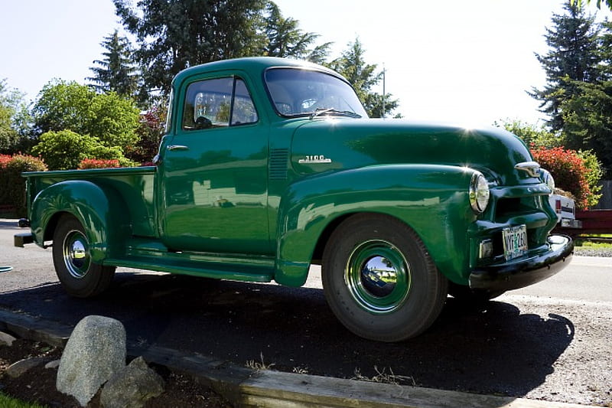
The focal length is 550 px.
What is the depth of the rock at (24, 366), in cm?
363.5
